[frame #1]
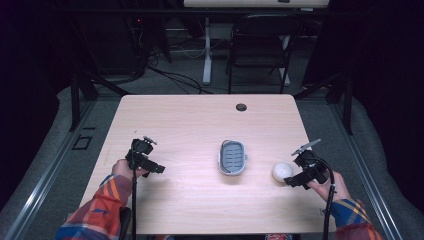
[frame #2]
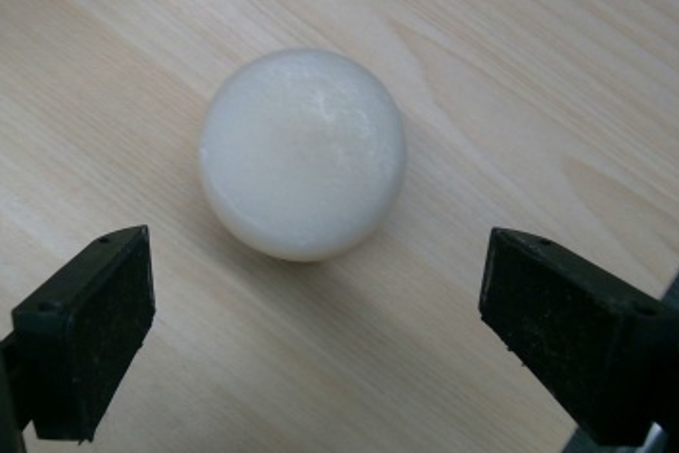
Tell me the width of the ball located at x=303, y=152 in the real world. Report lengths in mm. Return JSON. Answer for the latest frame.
{"result_mm": 61}
